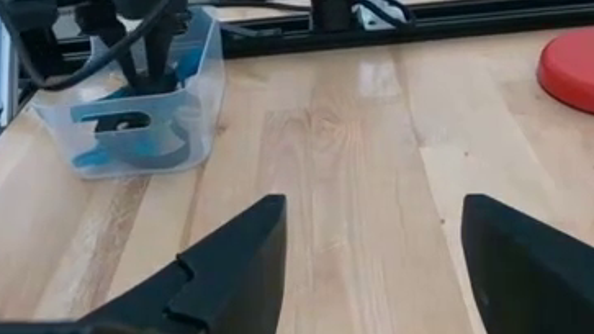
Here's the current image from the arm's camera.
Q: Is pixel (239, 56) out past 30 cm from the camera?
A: yes
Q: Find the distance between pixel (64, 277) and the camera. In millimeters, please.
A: 388 mm
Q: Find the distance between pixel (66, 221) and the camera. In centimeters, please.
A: 43.5 cm
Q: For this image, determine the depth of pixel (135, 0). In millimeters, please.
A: 355 mm
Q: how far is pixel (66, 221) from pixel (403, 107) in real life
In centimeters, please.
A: 31.3 cm
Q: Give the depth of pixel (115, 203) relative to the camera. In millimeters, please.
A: 446 mm
